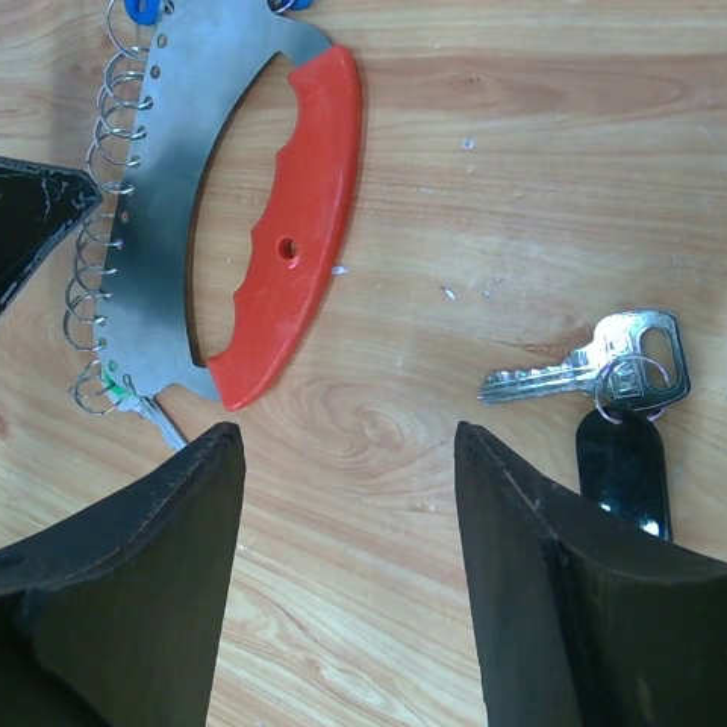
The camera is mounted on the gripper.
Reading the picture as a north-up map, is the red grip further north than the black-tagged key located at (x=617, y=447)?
yes
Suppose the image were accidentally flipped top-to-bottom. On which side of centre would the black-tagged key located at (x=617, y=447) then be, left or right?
right
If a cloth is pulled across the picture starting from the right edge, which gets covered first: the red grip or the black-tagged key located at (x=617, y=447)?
the black-tagged key
